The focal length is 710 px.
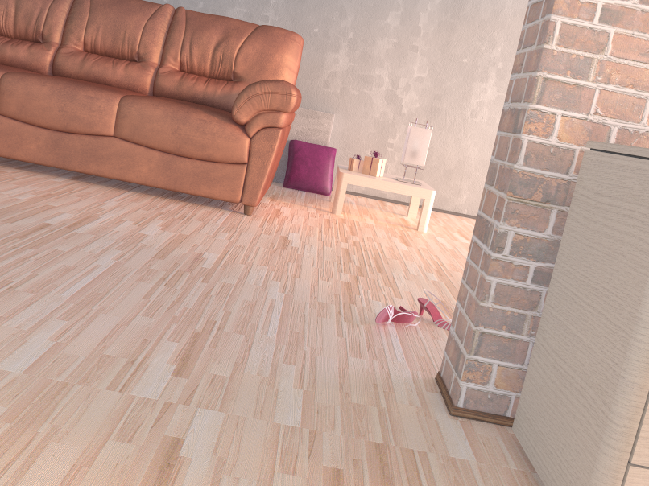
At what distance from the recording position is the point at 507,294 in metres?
1.47

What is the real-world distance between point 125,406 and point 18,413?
18cm

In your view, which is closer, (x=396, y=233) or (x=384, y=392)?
(x=384, y=392)

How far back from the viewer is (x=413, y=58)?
492 cm

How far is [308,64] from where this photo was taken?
4931mm

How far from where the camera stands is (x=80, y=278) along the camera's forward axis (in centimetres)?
191

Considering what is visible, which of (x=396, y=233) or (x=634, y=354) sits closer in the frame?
(x=634, y=354)

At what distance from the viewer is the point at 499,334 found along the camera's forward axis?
4.88 ft

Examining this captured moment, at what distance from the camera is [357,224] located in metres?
3.79

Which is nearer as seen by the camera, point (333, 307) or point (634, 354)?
point (634, 354)

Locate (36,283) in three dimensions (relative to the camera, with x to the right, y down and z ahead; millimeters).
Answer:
(-731, 103, 1801)

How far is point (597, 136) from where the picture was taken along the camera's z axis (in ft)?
4.63

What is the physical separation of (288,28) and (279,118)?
1840 millimetres

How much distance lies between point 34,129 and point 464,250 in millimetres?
2177

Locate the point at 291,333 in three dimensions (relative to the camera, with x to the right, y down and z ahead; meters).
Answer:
(-0.09, 0.23, 1.83)

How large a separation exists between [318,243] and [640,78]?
71.9 inches

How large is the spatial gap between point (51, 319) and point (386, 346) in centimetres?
83

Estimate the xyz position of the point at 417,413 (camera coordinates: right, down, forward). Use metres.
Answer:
(0.19, 0.35, 1.49)

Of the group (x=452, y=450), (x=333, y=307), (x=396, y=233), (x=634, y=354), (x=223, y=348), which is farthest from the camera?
(x=396, y=233)

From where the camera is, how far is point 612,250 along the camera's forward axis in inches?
45.6

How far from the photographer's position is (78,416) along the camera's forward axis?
3.89ft

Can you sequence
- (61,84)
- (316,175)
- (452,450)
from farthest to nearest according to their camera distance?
(316,175)
(61,84)
(452,450)

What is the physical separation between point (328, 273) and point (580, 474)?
1.51 metres
